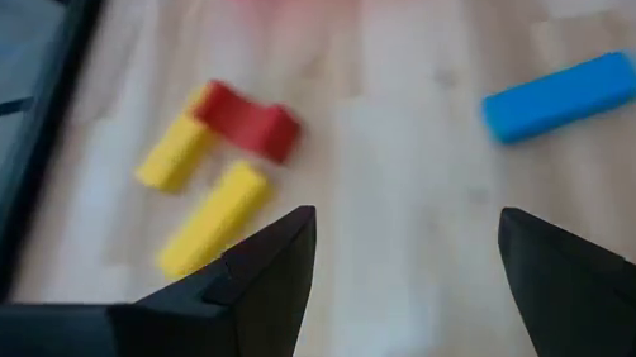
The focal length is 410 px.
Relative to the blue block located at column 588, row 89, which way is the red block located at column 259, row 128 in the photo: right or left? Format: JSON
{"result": "left"}

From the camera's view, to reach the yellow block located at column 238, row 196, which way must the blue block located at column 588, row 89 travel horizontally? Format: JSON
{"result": "left"}

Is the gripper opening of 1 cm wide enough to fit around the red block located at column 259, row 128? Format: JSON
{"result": false}

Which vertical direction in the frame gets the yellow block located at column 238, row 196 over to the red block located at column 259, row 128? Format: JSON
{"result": "up"}

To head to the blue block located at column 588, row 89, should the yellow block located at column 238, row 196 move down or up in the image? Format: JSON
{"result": "up"}

